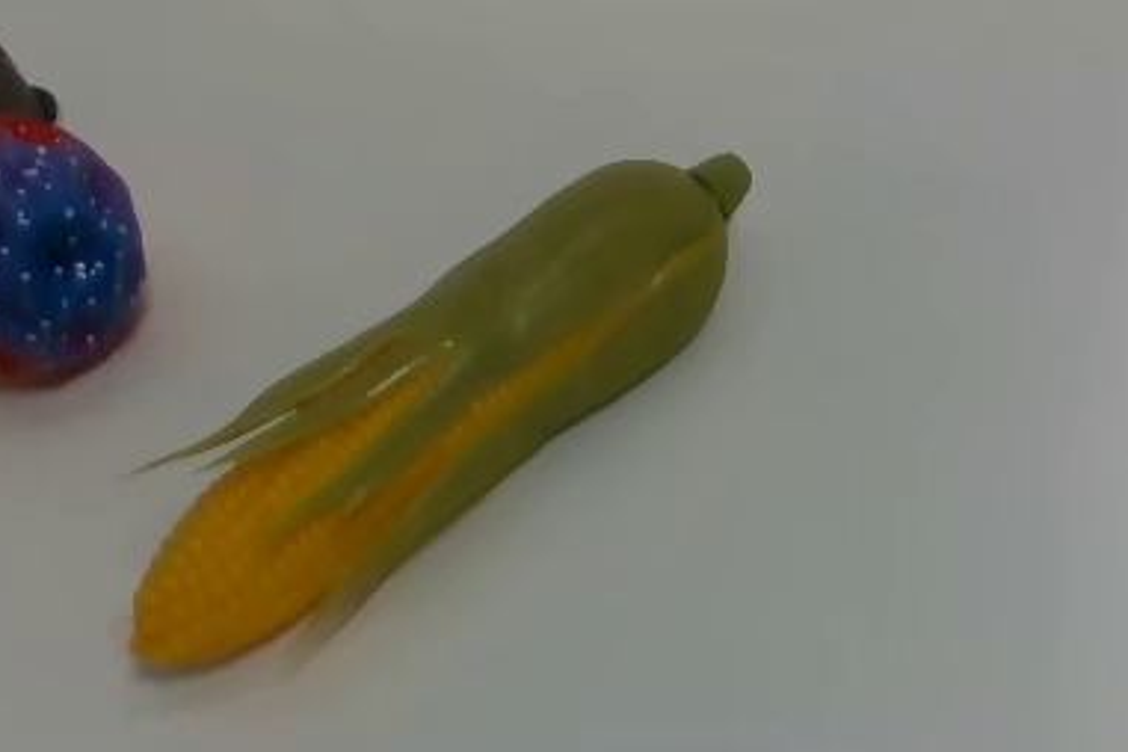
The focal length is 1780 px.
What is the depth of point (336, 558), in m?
0.41
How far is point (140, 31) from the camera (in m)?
0.59
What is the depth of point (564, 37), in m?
0.56
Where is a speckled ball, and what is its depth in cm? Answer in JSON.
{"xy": [10, 250], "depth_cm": 44.4}
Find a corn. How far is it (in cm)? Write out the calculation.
Location: (430, 401)
Edges: (135, 614), (733, 215)
Apparent span = sqrt((733 - 135)^2 + (614 - 215)^2) = 719 px
Physical span ≈ 17.7 cm
Distance from the camera = focal length * physical span / apparent span = 1780 * 17.7 / 719 = 43.8 cm
